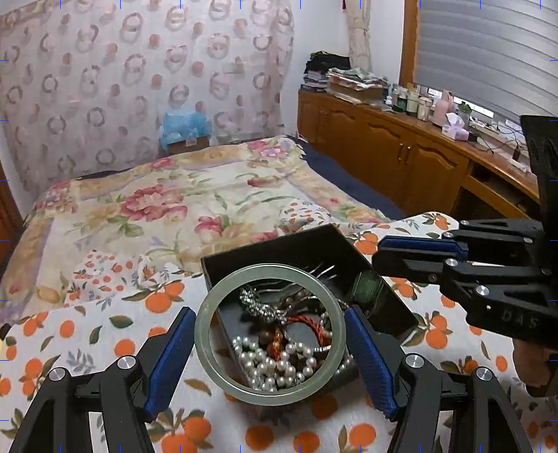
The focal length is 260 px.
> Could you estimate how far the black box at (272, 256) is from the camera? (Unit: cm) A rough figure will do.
23
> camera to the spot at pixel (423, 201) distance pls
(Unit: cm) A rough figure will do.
130
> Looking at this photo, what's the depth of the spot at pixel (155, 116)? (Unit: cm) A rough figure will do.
164
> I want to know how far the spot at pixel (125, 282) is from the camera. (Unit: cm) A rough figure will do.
56
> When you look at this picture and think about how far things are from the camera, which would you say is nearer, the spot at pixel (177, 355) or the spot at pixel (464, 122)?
spot at pixel (177, 355)
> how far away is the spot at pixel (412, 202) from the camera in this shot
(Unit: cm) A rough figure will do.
137
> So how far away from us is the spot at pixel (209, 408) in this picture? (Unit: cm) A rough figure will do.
16
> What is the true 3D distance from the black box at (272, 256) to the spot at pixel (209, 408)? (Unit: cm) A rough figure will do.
14
